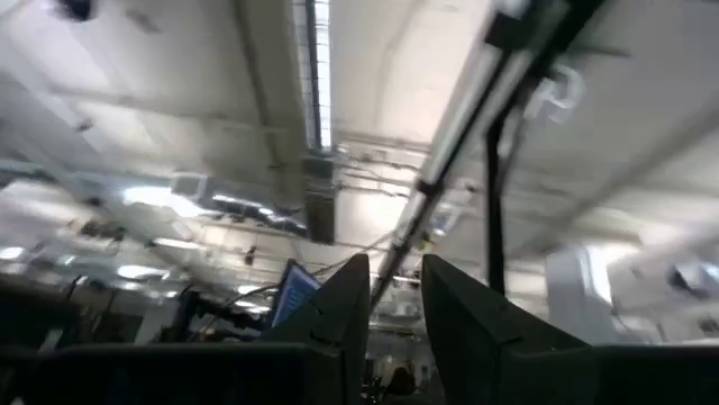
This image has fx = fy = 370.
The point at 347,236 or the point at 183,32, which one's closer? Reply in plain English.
The point at 183,32, by the look of it.
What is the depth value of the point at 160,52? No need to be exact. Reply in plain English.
Somewhere near 2.4m.
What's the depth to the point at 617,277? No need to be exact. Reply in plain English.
It's roughly 3.8m from the lens.
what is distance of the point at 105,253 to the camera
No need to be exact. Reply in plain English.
4.7m from the camera.
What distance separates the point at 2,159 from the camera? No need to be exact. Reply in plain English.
Roughly 3.4m from the viewpoint.
